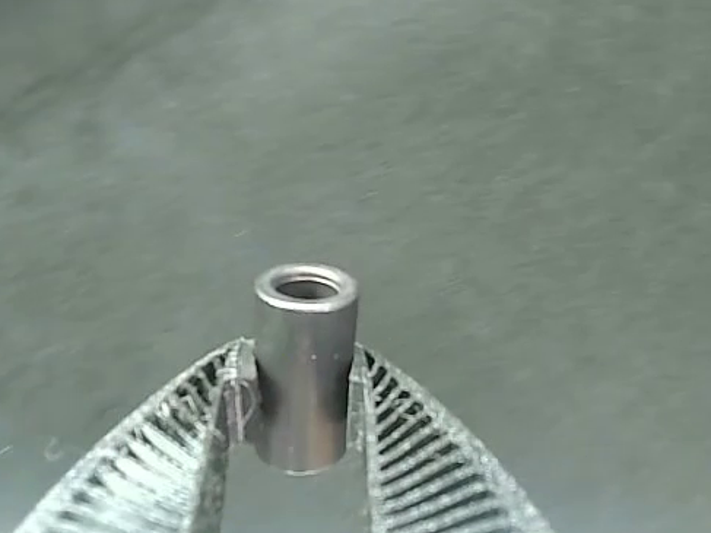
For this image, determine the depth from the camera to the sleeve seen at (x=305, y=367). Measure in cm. 12.3 centimeters
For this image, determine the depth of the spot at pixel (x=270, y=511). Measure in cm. 22.0 centimeters
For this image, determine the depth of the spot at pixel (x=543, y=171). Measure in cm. 24.4 centimeters
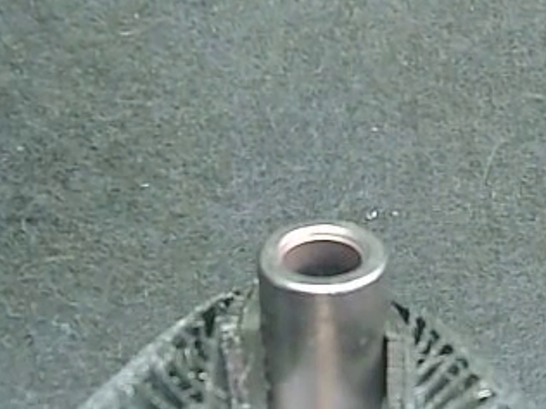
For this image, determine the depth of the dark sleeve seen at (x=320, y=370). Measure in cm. 11.4 centimeters
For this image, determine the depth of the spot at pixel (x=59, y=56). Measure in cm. 16.9 centimeters
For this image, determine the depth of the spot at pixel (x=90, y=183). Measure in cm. 17.0 centimeters
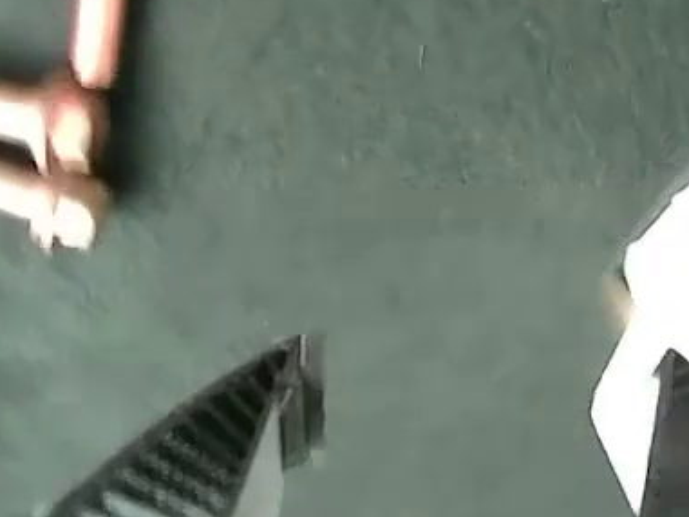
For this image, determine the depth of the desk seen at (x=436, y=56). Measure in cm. 17.9 centimeters
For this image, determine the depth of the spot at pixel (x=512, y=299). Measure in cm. 21.1 centimeters
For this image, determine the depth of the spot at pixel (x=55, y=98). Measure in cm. 17.9 centimeters
